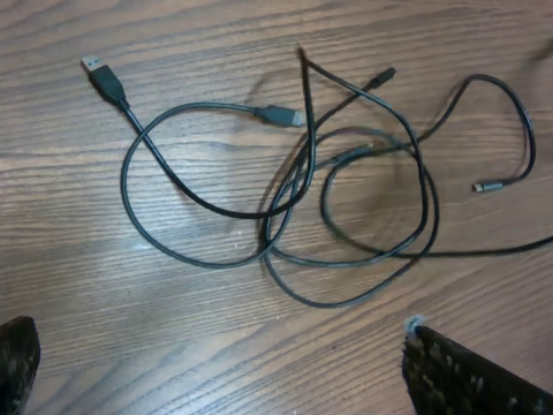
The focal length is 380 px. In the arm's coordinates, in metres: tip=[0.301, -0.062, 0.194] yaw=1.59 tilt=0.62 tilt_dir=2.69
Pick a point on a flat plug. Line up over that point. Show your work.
Flat plug: pixel (100, 72)
Where the gripper would land: (143, 273)
Error right in the image ≈ -0.037 m
Error up in the image ≈ 0.151 m
Image right, in the arm's axes = (cos(yaw), sin(yaw)) = (cos(1.59), sin(1.59)) = (-0.019, 1.000)
Image up, in the arm's axes = (-sin(yaw), cos(yaw)) = (-1.000, -0.019)
Move = error right × image right + error up × image up = -0.037 × (-0.019, 1.000) + 0.151 × (-1.000, -0.019) = (-0.150, -0.040) m
Target = tip + move = (0.301, -0.062) + (-0.150, -0.040) = (0.151, -0.102) m
Distance to move = √((-0.150)² + (-0.040)²) = 0.155 m
Already lined up (within 0.02 m)? 0.155 ≥ 0.02, so no
